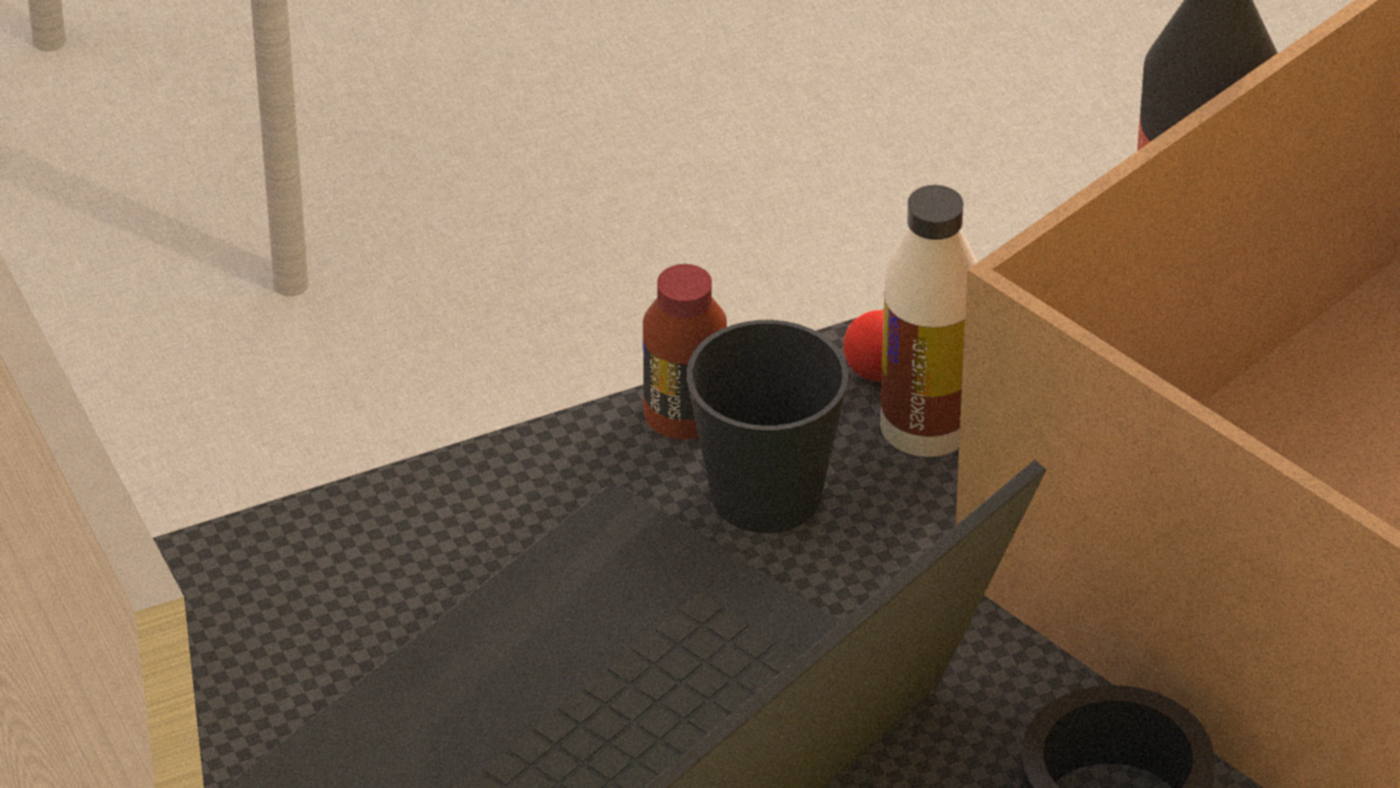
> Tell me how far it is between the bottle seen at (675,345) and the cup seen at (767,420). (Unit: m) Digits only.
0.07
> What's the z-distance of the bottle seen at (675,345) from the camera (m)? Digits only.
2.76
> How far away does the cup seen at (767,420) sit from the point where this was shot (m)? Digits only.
2.78
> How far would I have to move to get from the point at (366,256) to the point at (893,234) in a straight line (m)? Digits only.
0.43
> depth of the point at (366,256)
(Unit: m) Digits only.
4.11
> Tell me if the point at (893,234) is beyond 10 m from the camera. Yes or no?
no
